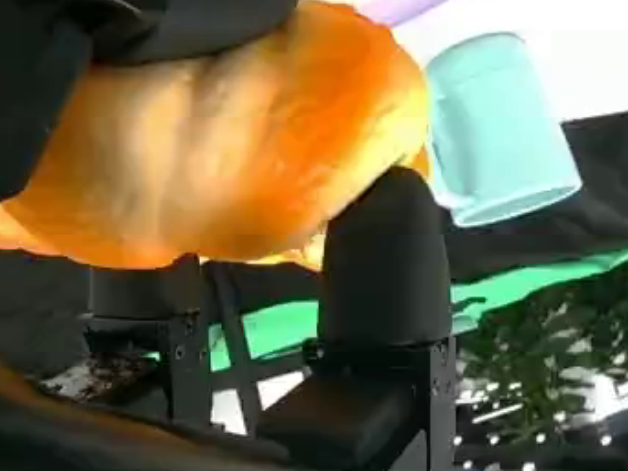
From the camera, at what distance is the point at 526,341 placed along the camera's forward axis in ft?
14.323

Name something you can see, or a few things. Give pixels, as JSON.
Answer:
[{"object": "bread", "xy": [209, 149]}]

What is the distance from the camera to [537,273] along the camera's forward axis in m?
1.020

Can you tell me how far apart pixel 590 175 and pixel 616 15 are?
0.549m

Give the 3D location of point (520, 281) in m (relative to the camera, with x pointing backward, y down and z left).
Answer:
(-1.041, 0.068, -0.304)

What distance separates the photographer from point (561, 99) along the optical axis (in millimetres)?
585

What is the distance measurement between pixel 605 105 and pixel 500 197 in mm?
304

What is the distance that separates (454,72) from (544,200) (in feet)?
0.307

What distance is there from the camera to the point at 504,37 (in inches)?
16.49

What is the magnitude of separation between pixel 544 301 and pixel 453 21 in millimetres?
4097

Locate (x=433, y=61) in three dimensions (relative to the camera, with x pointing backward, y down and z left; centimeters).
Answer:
(-42.6, -10.1, -7.0)

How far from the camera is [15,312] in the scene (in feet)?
2.513

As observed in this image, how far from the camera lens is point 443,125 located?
41.1 centimetres

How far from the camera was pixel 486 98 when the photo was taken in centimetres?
40.8

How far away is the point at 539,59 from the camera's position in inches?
18.93
